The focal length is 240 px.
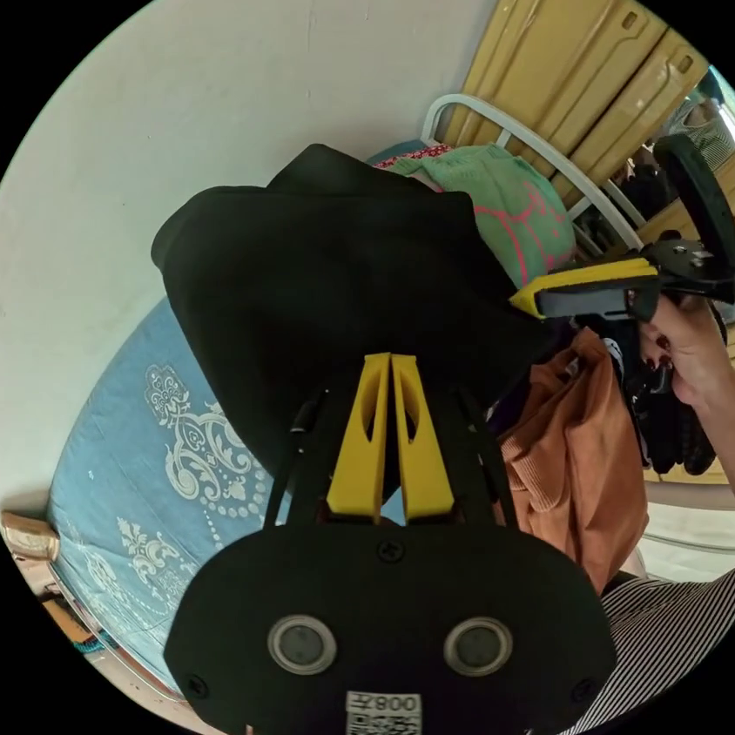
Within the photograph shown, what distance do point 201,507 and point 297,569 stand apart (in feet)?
2.03

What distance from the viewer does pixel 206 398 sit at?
0.51 meters

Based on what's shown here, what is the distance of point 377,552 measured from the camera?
0.05 metres

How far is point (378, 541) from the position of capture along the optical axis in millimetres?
49

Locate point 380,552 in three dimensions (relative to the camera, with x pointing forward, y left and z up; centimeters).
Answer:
(4.7, -0.2, -4.3)

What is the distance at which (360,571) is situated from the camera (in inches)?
1.71

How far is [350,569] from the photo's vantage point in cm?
4.4

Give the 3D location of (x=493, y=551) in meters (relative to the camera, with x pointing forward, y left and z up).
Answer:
(0.043, -0.029, -0.044)

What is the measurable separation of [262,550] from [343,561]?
0.81 inches

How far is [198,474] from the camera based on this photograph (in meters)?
0.47

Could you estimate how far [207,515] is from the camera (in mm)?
444

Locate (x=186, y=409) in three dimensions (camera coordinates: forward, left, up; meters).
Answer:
(0.495, 0.436, -0.100)

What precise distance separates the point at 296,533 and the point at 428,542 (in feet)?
0.10

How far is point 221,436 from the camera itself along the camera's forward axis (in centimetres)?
49.2

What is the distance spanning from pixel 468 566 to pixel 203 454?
615 millimetres

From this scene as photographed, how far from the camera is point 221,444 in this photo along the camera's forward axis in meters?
0.49
